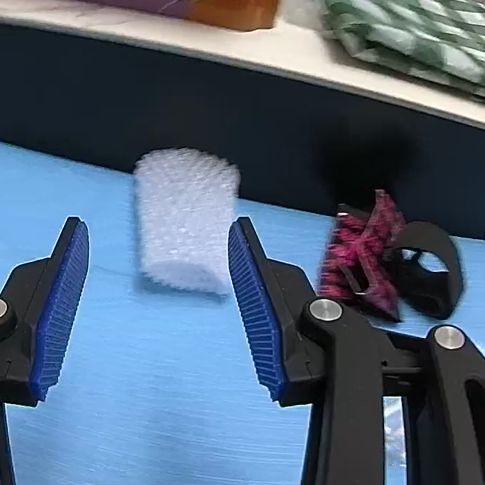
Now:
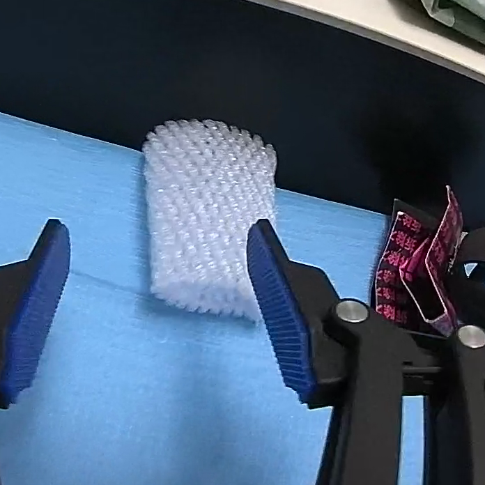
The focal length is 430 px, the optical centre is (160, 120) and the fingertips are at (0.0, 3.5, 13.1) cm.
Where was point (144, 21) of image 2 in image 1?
[131, 76]
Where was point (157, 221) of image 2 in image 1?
[144, 221]
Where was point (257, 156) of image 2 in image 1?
[221, 173]
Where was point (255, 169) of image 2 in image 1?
[219, 183]
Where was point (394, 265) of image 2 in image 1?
[338, 255]
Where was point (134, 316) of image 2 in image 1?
[129, 294]
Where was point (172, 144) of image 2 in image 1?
[155, 167]
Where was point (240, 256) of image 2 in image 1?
[205, 246]
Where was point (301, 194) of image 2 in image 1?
[258, 202]
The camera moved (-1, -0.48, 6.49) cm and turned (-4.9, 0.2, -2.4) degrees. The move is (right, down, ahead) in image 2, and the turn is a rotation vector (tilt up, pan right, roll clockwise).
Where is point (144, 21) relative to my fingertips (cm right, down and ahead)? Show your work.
In image 1: (131, 76)
Lens distortion: too large to triangulate
Estimated depth: about 18.5 cm
Right of the camera = (x - centre x) * depth / focal length = (144 - 160) * 18.5 / 430 = -0.7 cm
Down from the camera = (y - centre y) * depth / focal length = (21 - 120) * 18.5 / 430 = -4.3 cm
From the fingertips = (right, down, depth) - fingertips = (-0.7, -4.3, 18.5) - (0.0, 3.5, 13.1) = (-0.7, -7.8, 5.4) cm
Between the fingers? no
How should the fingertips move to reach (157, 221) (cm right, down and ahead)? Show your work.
In image 1: (144, 221)
Lens distortion: small
With the camera's turn undone = (144, 221) rotated by (4.9, -0.2, 2.4) degrees = (139, 182)
Disparity in y = 182 - 221 = -39 px
Pixels from centre = 182 - 120 = 62 px
Depth = (focal length * move down - pixels from centre * move ahead) / disparity = (430 * (-0.48) - 62 * 6.49) / (-39) = (-206.4 - 402.38) / (-39) = -608.78 / (-39) = 15.6 cm
Right of the camera = (x - centre x) * depth / focal length = (157 - 160) * 15.6 / 430 = -0.1 cm
Down from the camera = (y - centre y) * depth / focal length = (221 - 120) * 15.6 / 430 = 3.7 cm
From the fingertips = (right, down, depth) - fingertips = (-0.1, 3.7, 15.6) - (0.0, 3.5, 13.1) = (-0.1, 0.2, 2.5) cm
Between the fingers? no
